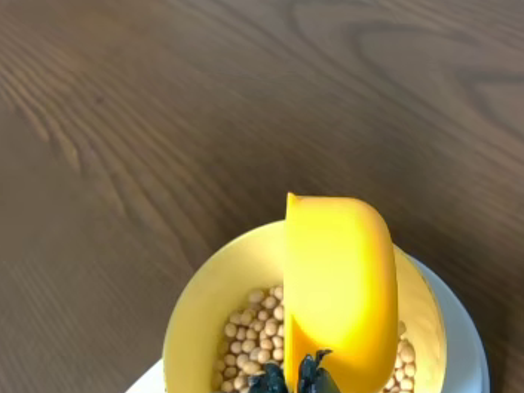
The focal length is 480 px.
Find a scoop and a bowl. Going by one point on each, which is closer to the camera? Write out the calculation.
Scoop: at (340, 318), depth ≈ 11.9 cm
Bowl: at (242, 267), depth ≈ 24.1 cm
Compare the depths: 11.9 < 24.1
Closer to the camera: scoop
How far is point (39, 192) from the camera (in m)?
0.405
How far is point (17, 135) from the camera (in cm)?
45.2
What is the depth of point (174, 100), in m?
0.426
